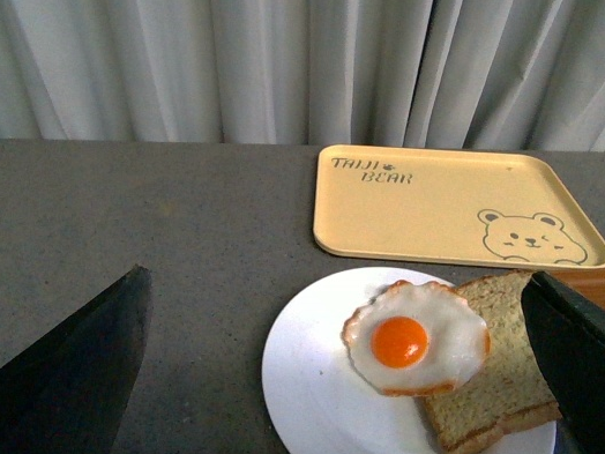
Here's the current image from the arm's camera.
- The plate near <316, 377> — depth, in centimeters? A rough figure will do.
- roughly 35 cm
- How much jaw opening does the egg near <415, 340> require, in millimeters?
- roughly 94 mm
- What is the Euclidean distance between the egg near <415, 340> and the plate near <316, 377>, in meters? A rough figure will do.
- roughly 0.08 m
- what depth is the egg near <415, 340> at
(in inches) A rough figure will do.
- roughly 13 in
